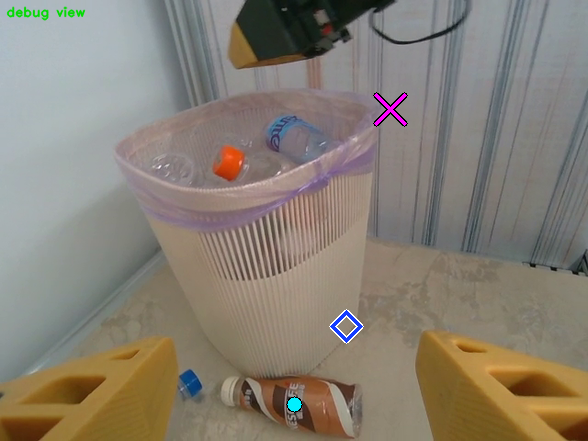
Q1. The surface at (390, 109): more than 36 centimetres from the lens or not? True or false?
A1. True

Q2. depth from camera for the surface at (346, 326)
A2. 49.3 centimetres from the camera.

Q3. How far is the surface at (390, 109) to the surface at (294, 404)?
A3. I get 48.1 centimetres.

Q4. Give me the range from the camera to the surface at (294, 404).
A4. Maybe 38.1 centimetres.

